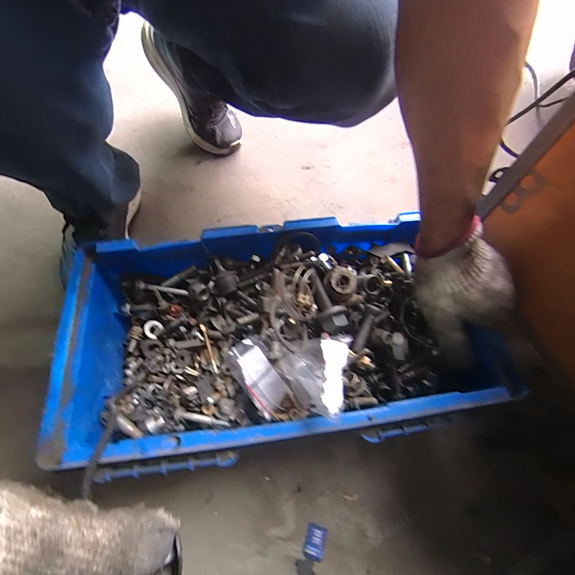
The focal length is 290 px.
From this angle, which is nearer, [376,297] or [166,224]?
[376,297]

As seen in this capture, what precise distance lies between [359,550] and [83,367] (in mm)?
377

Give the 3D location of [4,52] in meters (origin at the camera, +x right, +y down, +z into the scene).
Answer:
(-0.137, -0.113, 0.140)

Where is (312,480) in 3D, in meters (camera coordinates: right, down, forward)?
(0.032, 0.249, 0.375)

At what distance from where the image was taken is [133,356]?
37.3 cm

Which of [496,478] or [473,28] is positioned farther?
[496,478]

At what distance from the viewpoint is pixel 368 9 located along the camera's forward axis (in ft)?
0.770

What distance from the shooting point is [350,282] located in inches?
13.12

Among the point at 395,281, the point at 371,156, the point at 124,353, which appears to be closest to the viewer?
the point at 395,281

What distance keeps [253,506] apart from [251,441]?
0.594ft

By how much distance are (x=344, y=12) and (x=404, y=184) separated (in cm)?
41.2

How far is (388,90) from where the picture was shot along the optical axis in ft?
0.939

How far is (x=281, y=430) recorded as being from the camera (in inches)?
9.98

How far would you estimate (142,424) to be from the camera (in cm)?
31.1

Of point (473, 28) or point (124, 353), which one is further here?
point (124, 353)

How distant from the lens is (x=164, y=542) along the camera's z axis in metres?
0.145

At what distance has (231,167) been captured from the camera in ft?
1.967

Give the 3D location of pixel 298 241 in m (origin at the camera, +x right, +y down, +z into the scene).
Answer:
(0.013, -0.056, 0.359)

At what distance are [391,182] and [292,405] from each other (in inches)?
20.07

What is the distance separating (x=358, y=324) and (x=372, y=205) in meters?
0.324

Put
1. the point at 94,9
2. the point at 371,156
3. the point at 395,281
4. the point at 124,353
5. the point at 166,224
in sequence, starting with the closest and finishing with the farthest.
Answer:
the point at 94,9 < the point at 395,281 < the point at 124,353 < the point at 166,224 < the point at 371,156

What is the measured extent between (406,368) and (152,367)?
0.978 feet

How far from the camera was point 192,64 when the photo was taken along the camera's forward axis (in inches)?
17.86
